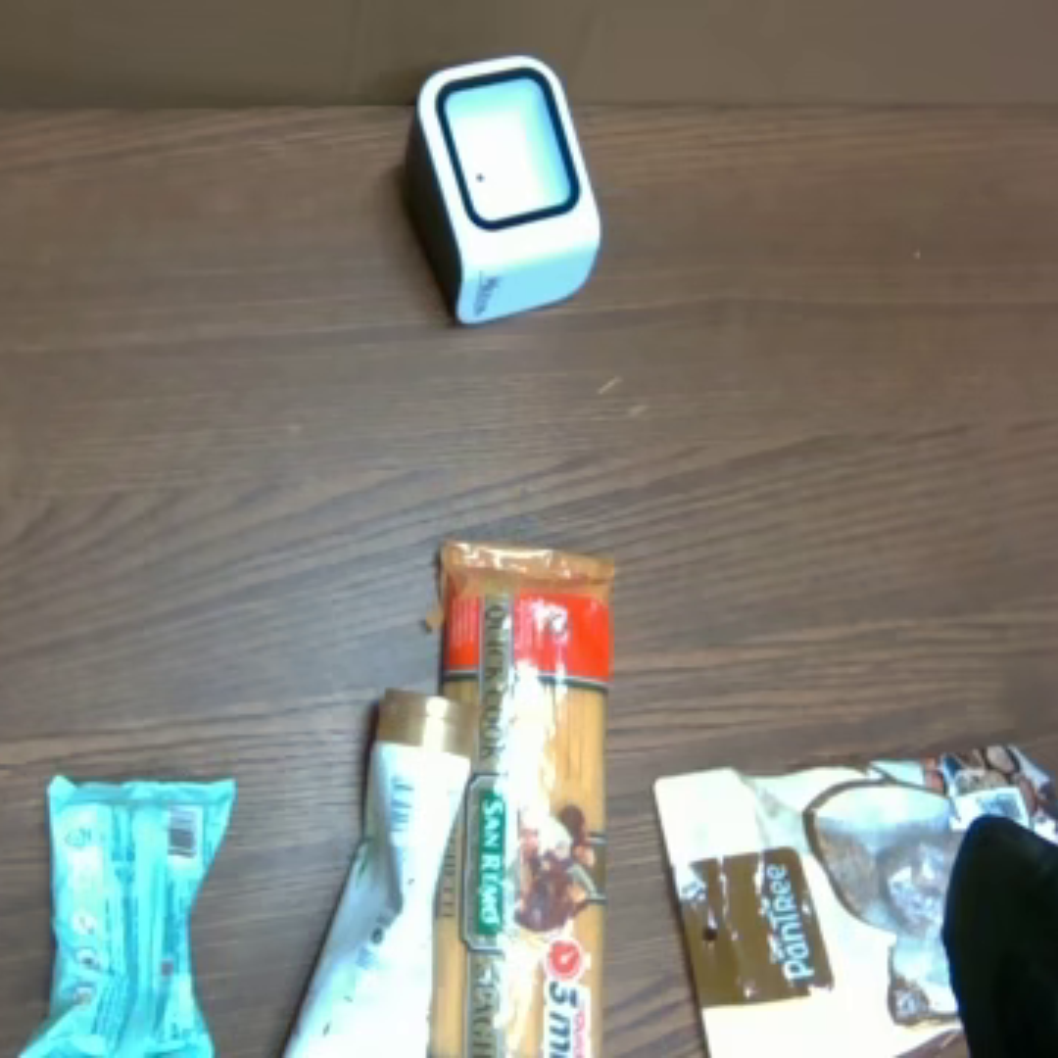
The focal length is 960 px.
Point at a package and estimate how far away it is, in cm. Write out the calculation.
Location: (521, 592)
Edges: (465, 800), (603, 804)
Apparent span = √((603 - 465)² + (804 - 800)²) = 138 px
Physical span ≈ 7.2 cm
Distance from the camera = focal length × physical span / apparent span = 960 × 7.2 / 138 = 50.1 cm
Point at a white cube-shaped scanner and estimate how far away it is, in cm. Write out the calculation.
Location: (501, 201)
Edges: (461, 66), (532, 308)
Apparent span = √((532 - 461)² + (308 - 66)²) = 252 px
Physical span ≈ 14.0 cm
Distance from the camera = focal length × physical span / apparent span = 960 × 14.0 / 252 = 53.3 cm
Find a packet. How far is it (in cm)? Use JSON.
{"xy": [136, 833], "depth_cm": 43.3}
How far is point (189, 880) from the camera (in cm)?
43.2
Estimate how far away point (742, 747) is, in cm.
52.9
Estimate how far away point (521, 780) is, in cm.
47.1
